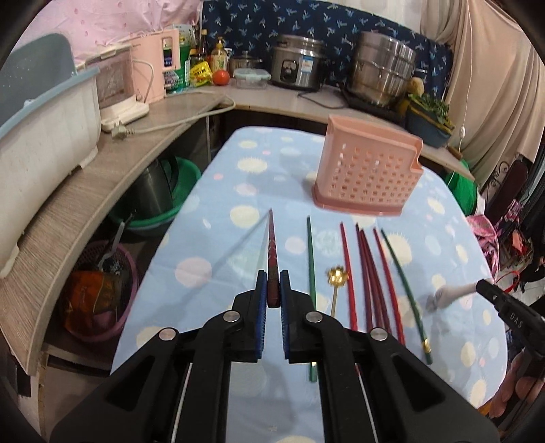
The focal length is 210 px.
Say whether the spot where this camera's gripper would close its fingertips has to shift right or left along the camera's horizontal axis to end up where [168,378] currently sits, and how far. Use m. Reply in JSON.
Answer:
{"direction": "left", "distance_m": 0.031}

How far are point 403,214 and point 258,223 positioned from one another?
0.956 ft

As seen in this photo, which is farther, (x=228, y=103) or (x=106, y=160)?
(x=228, y=103)

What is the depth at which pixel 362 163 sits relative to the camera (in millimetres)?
282

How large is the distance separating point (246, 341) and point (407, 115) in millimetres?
984

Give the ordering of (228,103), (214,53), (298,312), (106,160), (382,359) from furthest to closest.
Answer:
(214,53) > (228,103) > (106,160) > (298,312) > (382,359)

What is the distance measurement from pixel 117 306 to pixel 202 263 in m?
0.34

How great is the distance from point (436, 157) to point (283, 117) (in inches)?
23.22

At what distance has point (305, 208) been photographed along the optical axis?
13.71 inches

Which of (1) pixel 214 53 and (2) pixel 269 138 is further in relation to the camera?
(1) pixel 214 53

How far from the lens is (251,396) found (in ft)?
0.52

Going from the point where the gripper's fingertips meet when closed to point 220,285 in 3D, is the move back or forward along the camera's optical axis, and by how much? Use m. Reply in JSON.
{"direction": "forward", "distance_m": 0.112}

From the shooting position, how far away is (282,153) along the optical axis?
1.526ft

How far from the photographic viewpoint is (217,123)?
2.436 ft

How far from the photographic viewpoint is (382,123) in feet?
2.24

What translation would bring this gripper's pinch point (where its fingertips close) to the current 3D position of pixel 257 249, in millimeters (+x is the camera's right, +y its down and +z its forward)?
(-21, 4, 154)

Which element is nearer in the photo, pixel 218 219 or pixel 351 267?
pixel 351 267

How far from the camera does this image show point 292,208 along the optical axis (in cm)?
34.5

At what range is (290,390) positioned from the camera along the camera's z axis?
0.17 meters

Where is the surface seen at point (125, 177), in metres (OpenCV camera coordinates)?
(-0.227, -0.067, 0.260)

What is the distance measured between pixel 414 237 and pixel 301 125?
49.6cm

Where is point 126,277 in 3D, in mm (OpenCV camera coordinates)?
(-362, 140, 413)

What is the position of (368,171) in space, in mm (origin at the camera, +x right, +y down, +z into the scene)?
(146, -76, 291)

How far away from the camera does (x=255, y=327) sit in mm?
71

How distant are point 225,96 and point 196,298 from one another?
603mm

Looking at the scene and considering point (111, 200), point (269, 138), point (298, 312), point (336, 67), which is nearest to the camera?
point (298, 312)

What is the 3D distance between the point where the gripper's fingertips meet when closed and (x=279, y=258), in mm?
149
